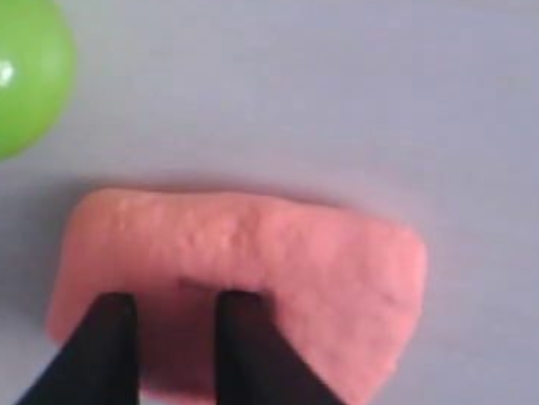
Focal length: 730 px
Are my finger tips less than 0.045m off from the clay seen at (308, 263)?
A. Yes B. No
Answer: A
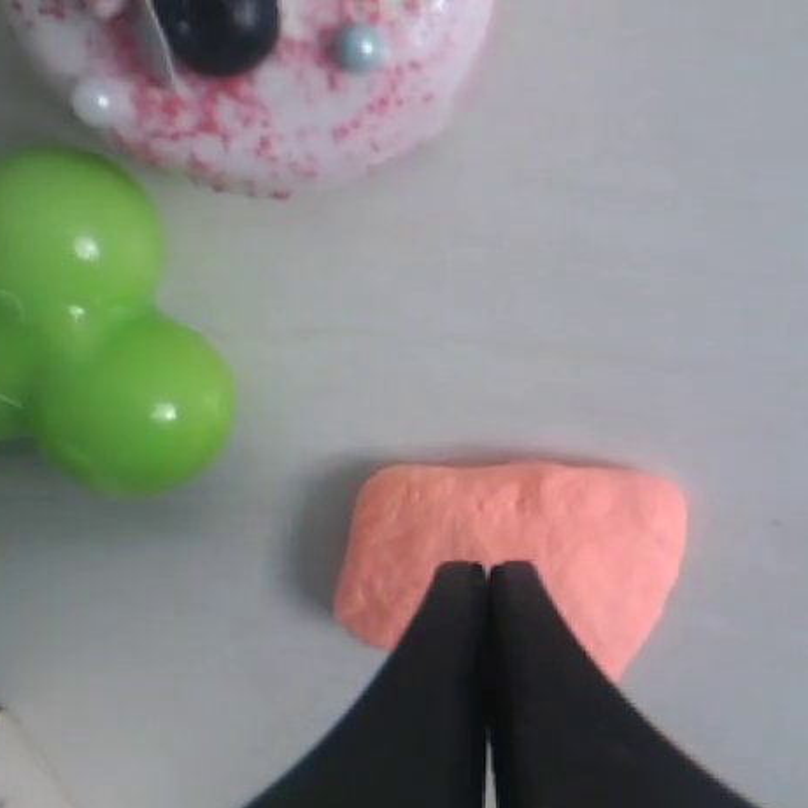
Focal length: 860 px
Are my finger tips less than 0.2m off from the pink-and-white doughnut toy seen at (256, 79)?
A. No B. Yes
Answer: B
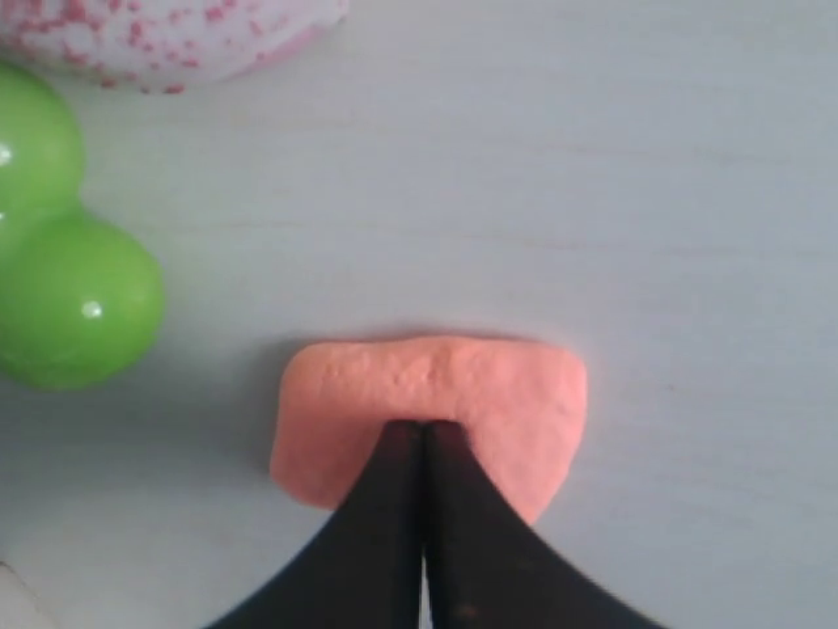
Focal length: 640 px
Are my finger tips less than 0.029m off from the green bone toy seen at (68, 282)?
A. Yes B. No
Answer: B
